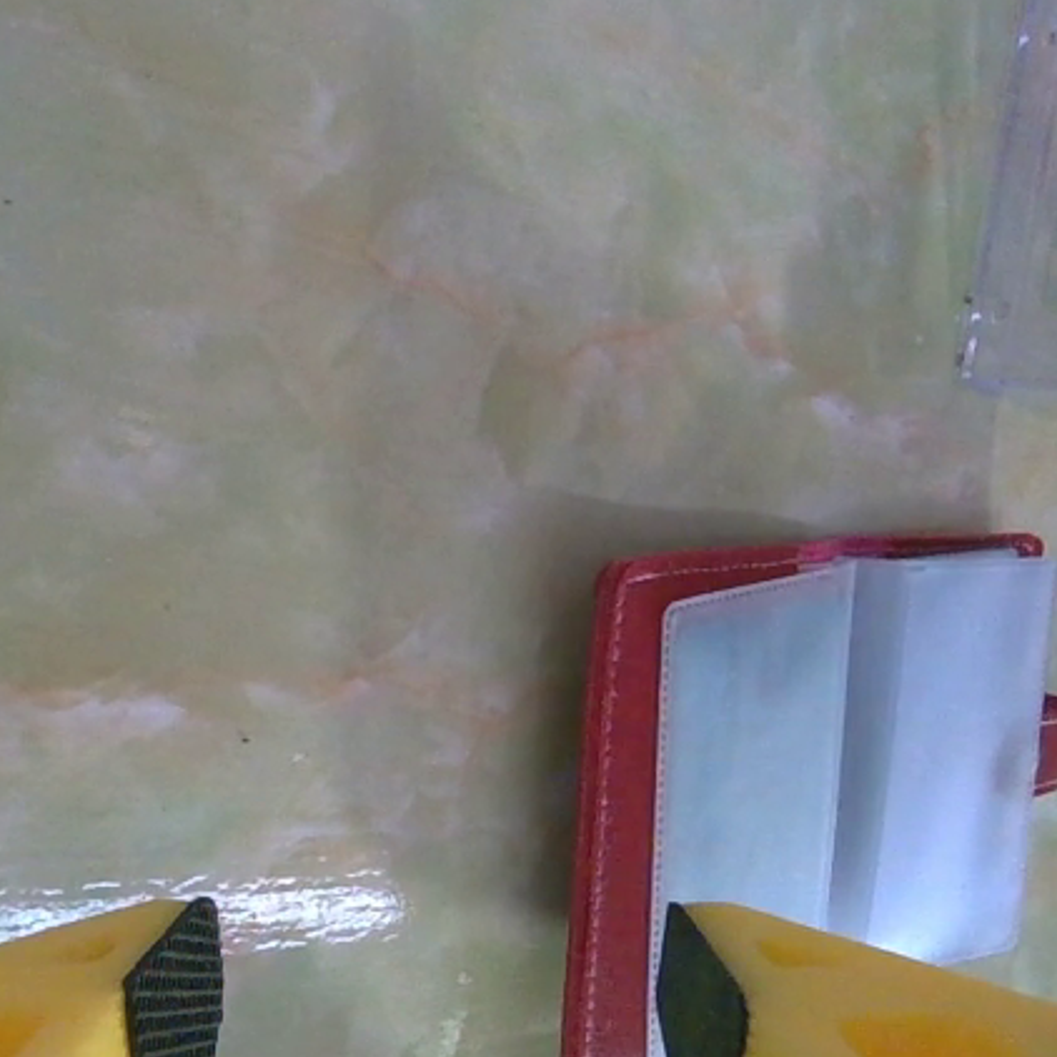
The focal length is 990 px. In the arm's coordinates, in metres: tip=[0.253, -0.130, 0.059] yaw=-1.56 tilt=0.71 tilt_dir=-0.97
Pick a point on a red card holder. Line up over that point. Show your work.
Red card holder: at (607, 958)
Going straight down, the gripper lands at: (232, 754)
Error right in the picture ≈ 0.059 m
Error up in the picture ≈ -0.042 m
Picture right, in the arm's axes = (cos(yaw), sin(yaw)) = (cos(-1.56), sin(-1.56)) = (0.011, -1.000)
Picture up, in the arm's axes = (-sin(yaw), cos(yaw)) = (1.000, 0.011)
Move = error right * picture right + error up * picture up = 0.059 * (0.011, -1.000) + (-0.042) * (1.000, 0.011) = (-0.041, -0.059) m
Target = tip + move = (0.253, -0.130) + (-0.041, -0.059) = (0.212, -0.189) m
Distance to move = sqrt((-0.041)^2 + (-0.059)^2) = 0.072 m
Already lined up (within 0.02 m)? 0.072 >= 0.02, so no
